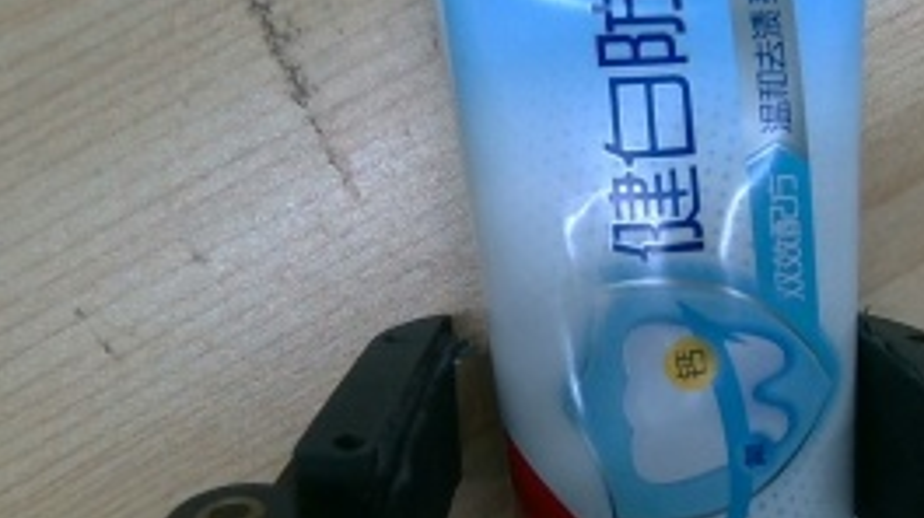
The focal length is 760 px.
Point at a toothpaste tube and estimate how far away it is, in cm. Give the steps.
Location: (652, 29)
Endpoints: (491, 329), (852, 329)
Size in pixels = 852 − 491 = 361 px
True size ≈ 4.1 cm
Distance = focal length × true size ÷ size in pixels = 760 × 4.1 ÷ 361 = 8.6 cm
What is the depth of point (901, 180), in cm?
10.5
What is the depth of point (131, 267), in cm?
10.6
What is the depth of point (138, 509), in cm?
11.0
